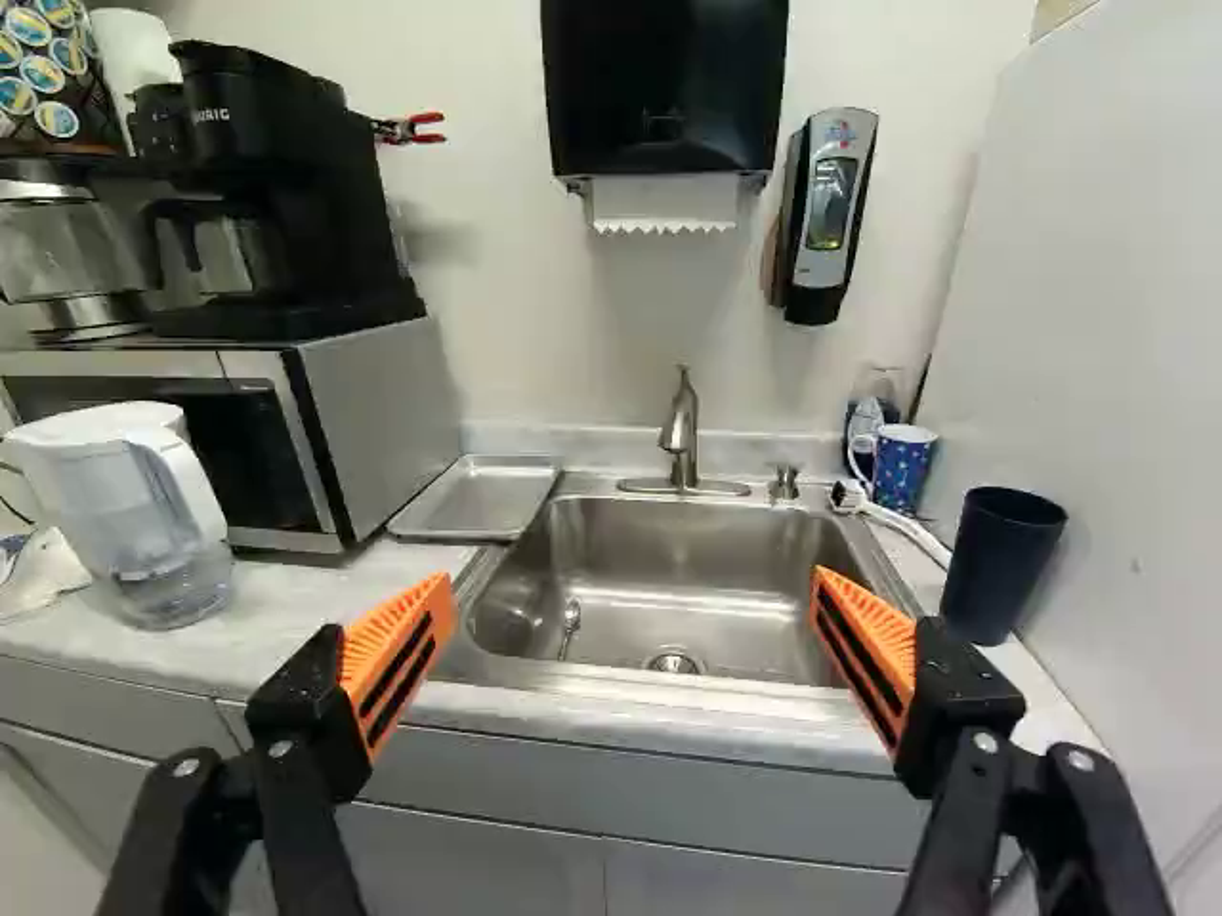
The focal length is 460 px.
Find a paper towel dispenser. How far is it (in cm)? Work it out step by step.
Location: (663, 86)
Endpoints: (547, 90), (781, 90)
Apparent size = 781 - 547 = 234 px
Actual size: about 28.6 cm
Depth = focal length * actual size / apparent size = 460 * 28.6 / 234 = 56.2 cm
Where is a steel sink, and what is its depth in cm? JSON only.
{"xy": [669, 575], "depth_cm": 90.0}
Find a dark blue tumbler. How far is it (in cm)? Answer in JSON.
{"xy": [1003, 562], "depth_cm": 47.2}
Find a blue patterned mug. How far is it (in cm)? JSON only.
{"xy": [902, 468], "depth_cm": 74.8}
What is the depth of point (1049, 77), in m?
0.515
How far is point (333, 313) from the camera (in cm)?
63.3
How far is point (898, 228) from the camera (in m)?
0.751
